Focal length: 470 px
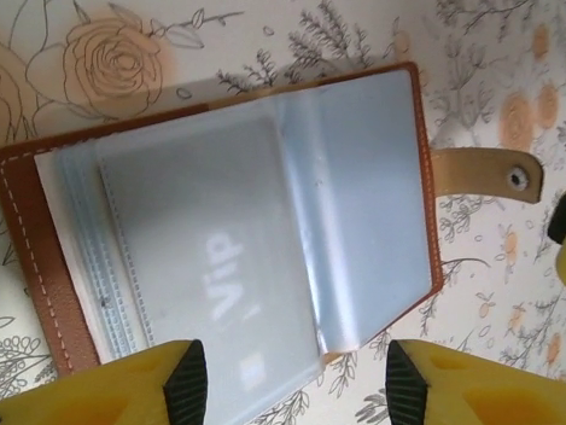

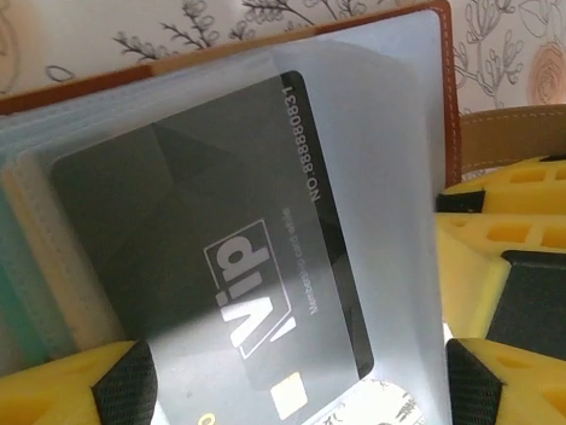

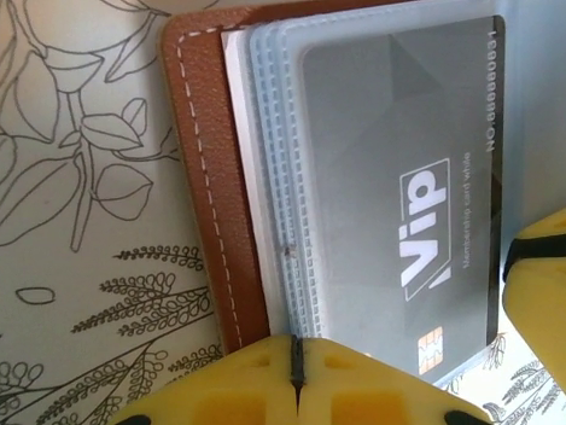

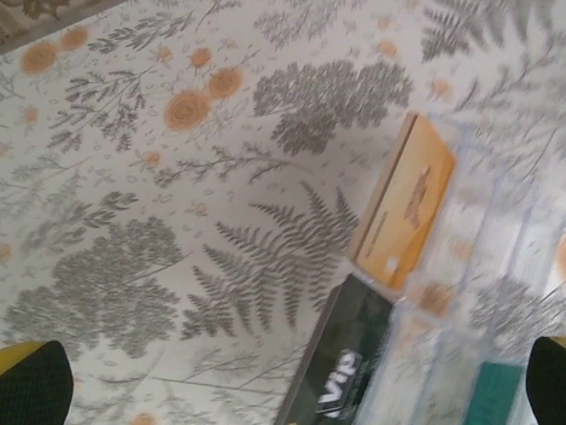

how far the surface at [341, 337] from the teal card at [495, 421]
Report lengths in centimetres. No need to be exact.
about 13 cm
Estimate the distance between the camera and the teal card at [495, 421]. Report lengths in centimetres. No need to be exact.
about 28 cm
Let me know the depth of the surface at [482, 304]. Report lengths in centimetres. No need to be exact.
about 31 cm
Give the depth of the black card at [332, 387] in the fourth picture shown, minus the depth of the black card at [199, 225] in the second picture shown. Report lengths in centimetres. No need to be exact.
12 cm
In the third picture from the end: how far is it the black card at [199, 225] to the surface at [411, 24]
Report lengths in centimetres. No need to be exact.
about 9 cm
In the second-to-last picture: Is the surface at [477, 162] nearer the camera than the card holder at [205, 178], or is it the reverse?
the card holder at [205, 178]
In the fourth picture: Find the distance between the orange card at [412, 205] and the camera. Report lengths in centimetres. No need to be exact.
about 24 cm
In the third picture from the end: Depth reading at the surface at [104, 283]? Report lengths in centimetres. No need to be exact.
about 9 cm
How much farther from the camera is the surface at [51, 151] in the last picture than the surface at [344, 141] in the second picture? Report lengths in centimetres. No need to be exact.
30 cm
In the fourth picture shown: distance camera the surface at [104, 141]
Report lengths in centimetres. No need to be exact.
about 41 cm
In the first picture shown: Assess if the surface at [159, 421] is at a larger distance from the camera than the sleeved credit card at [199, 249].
no
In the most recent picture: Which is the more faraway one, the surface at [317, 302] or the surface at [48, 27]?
the surface at [48, 27]
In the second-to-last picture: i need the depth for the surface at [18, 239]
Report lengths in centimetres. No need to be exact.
about 7 cm
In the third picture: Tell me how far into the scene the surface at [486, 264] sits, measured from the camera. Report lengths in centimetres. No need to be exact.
about 12 cm
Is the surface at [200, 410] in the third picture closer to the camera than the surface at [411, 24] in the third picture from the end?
yes
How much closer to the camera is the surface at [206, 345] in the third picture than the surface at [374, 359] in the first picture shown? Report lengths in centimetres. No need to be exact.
11 cm
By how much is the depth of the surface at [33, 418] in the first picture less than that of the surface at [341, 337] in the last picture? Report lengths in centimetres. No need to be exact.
15 cm
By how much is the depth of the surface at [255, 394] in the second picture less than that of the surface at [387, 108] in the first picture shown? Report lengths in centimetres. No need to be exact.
7 cm
